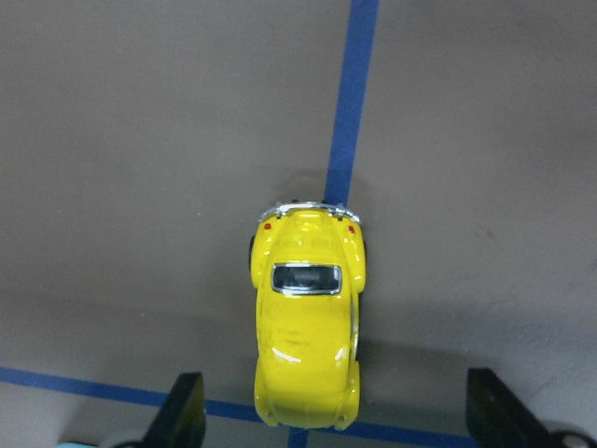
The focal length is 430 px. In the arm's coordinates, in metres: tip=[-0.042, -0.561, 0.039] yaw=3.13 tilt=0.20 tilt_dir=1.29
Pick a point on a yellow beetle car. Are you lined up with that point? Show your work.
Yellow beetle car: at (308, 246)
Where the gripper would land: (331, 366)
Gap right in the image ≈ -0.010 m
Gap up in the image ≈ 0.046 m
Image right, in the arm's axes = (cos(yaw), sin(yaw)) = (cos(3.13), sin(3.13)) = (-1.000, 0.012)
Image up, in the arm's axes = (-sin(yaw), cos(yaw)) = (-0.012, -1.000)
Move = gap right · image right + gap up · image up = -0.010 · (-1.000, 0.012) + 0.046 · (-0.012, -1.000) = (0.009, -0.046) m
Goal = tip + move = (-0.042, -0.561) + (0.009, -0.046) = (-0.033, -0.607) m
Distance to move = √(0.009² + (-0.046)²) = 0.047 m
Lined up (within 0.02 m)? 0.047 ≥ 0.02, so no
